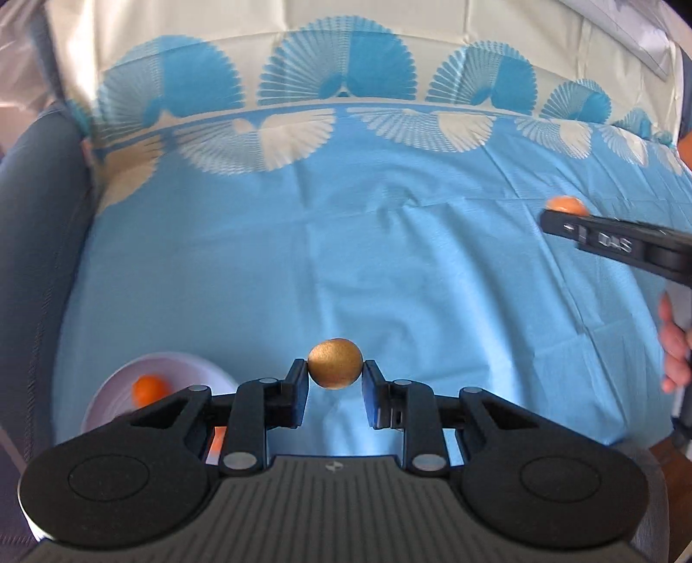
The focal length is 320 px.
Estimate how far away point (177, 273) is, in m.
0.35
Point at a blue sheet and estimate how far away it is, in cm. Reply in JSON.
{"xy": [390, 243], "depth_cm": 37.2}
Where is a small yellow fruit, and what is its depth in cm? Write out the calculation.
Pixel: (335, 362)
Opposite edges: (330, 339), (340, 388)
Apparent size = sqrt((340 - 330)^2 + (388 - 339)^2) = 50 px
Real size ≈ 2.4 cm
Depth = focal length * real size / apparent size = 320 * 2.4 / 50 = 15.4 cm
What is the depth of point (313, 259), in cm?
36.2
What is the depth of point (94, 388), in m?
0.26
